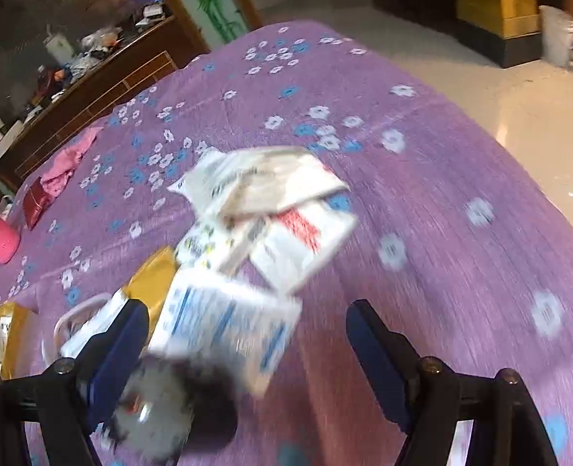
[INFO] the point at [88, 14] depth from viewpoint (millimeters): 811
[INFO] depth at the point at [366, 181] (millimeters): 234
[INFO] distance from camera to the point at [183, 57] (millimeters): 994
[INFO] depth at the point at [438, 291] (millimeters): 170
[INFO] the point at [348, 128] or the point at [398, 372] farther away: point at [348, 128]
[INFO] measured depth of the point at [19, 290] (millimeters): 338
[INFO] 3D dist the point at [398, 372] to the point at [19, 290] (millimeters): 531
